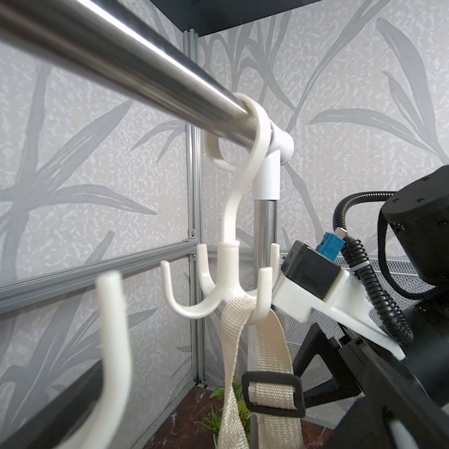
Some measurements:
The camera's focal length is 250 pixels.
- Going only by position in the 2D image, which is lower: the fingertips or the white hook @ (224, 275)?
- the fingertips
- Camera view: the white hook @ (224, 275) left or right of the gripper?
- left
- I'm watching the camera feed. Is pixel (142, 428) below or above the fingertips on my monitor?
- below
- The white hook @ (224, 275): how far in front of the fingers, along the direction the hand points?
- 2.7 in
